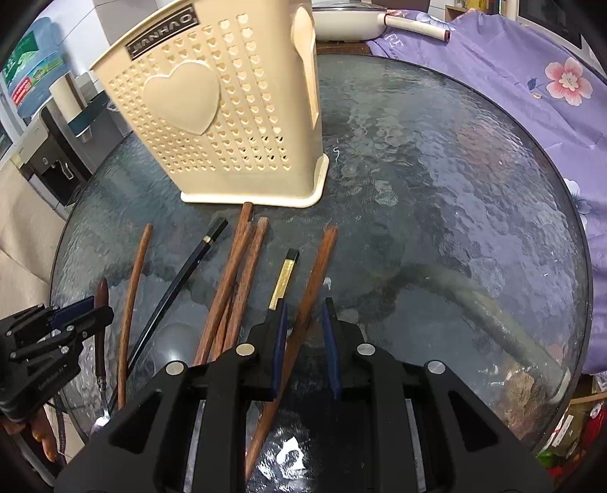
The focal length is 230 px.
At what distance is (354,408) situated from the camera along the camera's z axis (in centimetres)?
10.1

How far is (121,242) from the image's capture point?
0.192m

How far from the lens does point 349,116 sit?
0.236 m

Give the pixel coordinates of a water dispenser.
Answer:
(49,167)

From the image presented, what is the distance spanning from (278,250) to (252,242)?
19 millimetres

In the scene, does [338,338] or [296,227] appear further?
[296,227]

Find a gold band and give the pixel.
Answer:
[285, 276]

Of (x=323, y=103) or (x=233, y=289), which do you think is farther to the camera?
(x=323, y=103)

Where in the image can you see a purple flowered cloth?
(531, 76)

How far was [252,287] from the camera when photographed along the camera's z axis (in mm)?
146

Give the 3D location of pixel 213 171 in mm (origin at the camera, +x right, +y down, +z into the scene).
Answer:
(-67, -54, 160)

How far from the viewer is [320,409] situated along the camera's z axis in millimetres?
103

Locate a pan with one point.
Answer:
(349,22)

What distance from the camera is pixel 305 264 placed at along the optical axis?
150 mm

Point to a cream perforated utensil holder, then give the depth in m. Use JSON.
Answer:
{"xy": [227, 113], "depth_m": 0.112}

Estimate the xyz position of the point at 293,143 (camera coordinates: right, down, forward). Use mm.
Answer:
(-6, -58, 126)

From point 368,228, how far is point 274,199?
0.238 feet

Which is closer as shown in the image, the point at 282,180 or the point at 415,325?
the point at 415,325

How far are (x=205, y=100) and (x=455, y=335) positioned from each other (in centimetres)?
19.7

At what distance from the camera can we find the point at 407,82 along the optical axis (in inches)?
11.35

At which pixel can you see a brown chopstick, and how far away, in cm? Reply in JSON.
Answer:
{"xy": [323, 258], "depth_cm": 14.6}

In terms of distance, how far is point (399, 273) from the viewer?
13.7 centimetres

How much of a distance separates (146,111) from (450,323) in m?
0.236
